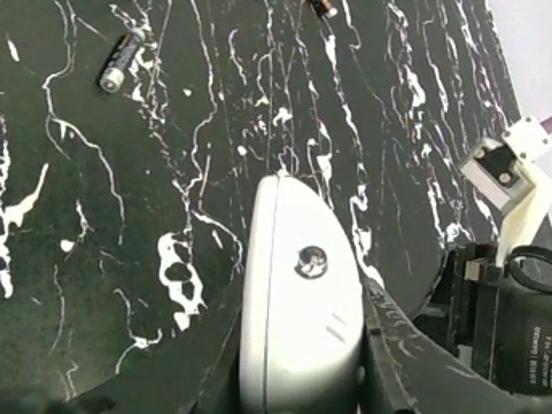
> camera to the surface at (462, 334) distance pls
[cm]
Close to 32.4 cm.
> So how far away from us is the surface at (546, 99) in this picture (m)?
I'd estimate 0.827 m.
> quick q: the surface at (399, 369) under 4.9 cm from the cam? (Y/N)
N.
